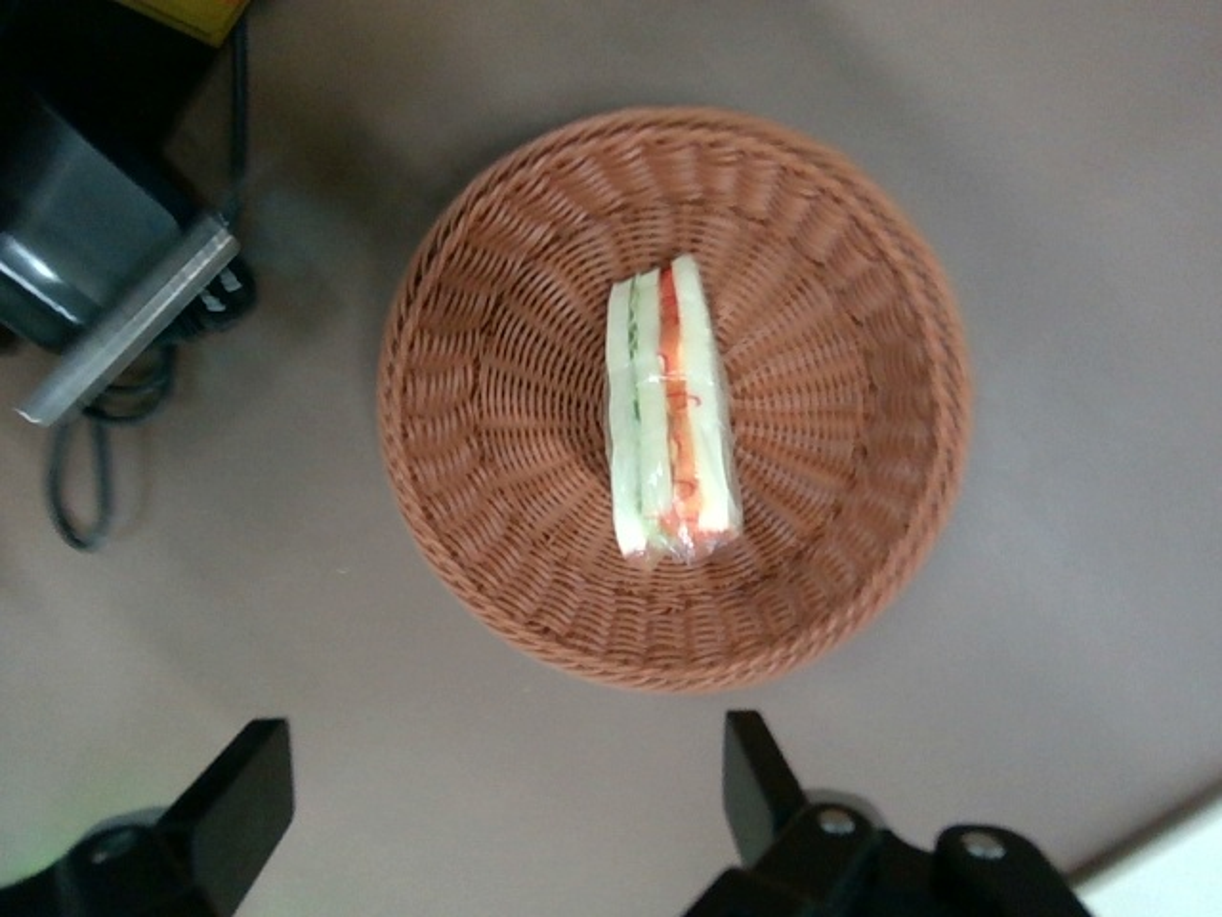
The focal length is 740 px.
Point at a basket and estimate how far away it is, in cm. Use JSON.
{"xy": [478, 495], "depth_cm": 42.5}
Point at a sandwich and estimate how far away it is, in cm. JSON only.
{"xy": [671, 411], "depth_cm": 32.1}
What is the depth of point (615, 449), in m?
0.325
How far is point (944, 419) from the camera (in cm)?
35.3
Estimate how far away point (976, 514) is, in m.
0.413
